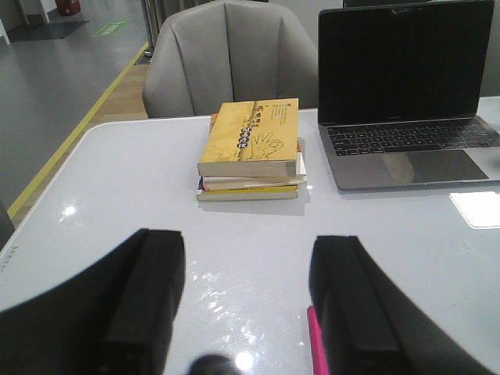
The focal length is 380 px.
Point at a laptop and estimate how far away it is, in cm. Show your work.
Pixel: (400, 70)
Endpoints: (318, 99), (479, 91)
Apparent size = sqrt((479 - 318)^2 + (99 - 91)^2) = 161 px
Real size ≈ 29.8 cm
Depth = focal length * real size / apparent size = 380 * 29.8 / 161 = 70.3 cm
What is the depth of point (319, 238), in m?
0.109
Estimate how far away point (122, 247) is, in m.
0.097
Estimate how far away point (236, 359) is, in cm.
37.7
